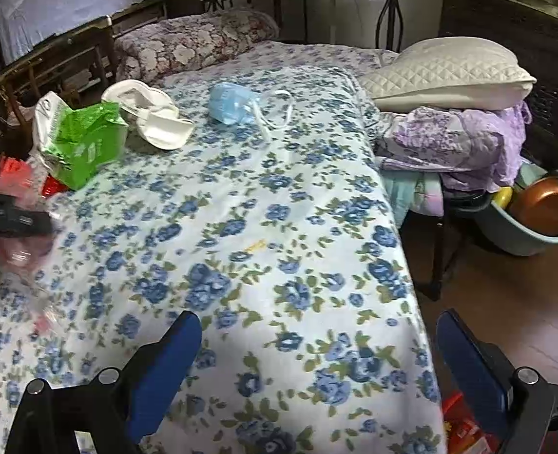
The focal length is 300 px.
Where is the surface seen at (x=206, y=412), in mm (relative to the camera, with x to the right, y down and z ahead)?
(-33, 76, 105)

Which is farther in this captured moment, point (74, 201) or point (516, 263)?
point (516, 263)

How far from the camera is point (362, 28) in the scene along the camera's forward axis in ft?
4.087

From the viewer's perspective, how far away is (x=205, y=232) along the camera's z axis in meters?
0.176

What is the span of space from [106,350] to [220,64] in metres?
1.422

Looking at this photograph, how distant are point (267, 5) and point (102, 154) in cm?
180.8

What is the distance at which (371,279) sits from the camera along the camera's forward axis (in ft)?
0.457

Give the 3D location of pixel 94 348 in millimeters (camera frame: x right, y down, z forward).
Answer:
(-101, 63, 129)

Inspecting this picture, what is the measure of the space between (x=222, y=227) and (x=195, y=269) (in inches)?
1.28

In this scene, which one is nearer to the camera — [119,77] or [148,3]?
[119,77]

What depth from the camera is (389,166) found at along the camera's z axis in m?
0.489

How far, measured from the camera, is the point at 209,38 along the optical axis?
3.879 feet

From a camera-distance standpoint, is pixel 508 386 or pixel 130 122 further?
pixel 130 122

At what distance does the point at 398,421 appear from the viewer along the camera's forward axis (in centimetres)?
9.2

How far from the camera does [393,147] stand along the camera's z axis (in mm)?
468

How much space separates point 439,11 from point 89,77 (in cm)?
328.2

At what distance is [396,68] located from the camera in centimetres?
49.9
